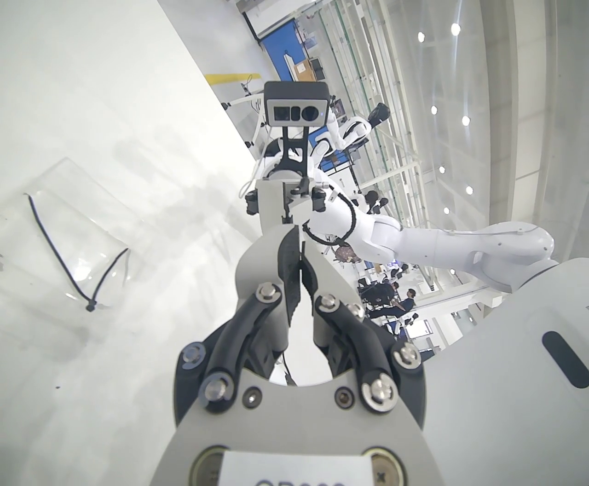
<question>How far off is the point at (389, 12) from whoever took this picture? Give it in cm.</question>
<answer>It's 385cm away.</answer>
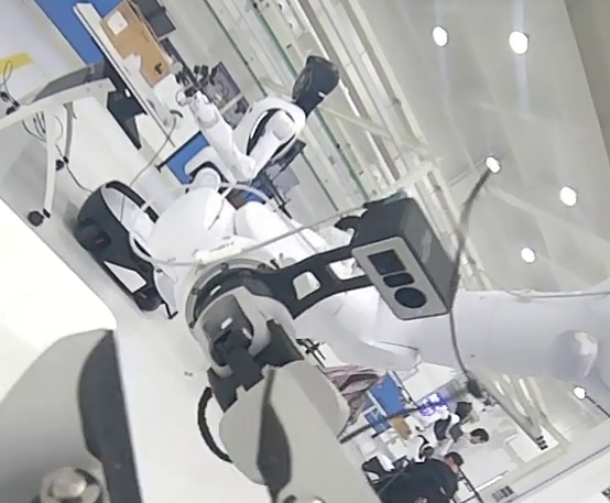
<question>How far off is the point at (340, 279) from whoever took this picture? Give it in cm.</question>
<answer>It's 35cm away.</answer>
